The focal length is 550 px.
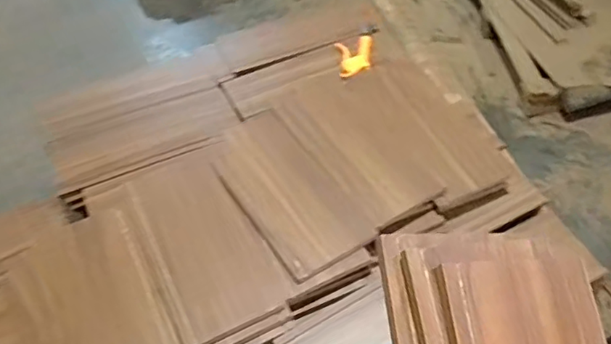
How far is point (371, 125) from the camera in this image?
1.010 m

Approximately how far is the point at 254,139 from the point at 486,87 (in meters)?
1.384

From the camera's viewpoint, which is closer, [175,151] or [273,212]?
[273,212]

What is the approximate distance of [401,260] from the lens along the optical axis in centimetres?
42.5

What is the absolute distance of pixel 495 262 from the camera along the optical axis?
0.432 meters

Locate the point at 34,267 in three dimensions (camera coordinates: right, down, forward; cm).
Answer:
(-41.2, 15.3, 92.4)

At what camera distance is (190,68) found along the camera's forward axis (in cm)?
130.3

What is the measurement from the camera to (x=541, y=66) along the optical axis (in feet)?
6.752

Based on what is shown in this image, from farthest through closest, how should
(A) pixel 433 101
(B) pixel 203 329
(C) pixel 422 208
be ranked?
(A) pixel 433 101 > (C) pixel 422 208 > (B) pixel 203 329

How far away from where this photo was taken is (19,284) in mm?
907

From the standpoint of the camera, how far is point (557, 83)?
6.507ft

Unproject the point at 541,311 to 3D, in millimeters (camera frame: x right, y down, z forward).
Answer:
(190, 112, 413)

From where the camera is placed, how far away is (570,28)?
7.037ft

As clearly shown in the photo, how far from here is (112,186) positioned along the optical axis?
101.2cm

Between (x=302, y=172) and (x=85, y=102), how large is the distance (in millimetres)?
562

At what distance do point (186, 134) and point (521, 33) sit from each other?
1.580m

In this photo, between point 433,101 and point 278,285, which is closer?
point 278,285

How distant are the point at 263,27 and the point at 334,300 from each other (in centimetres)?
176.6

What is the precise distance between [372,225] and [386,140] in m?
0.185

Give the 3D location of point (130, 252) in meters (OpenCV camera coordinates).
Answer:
(-0.262, 0.127, 0.892)

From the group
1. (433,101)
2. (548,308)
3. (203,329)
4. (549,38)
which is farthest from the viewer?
(549,38)

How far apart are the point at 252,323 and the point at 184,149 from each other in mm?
389

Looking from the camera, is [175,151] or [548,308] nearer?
[548,308]
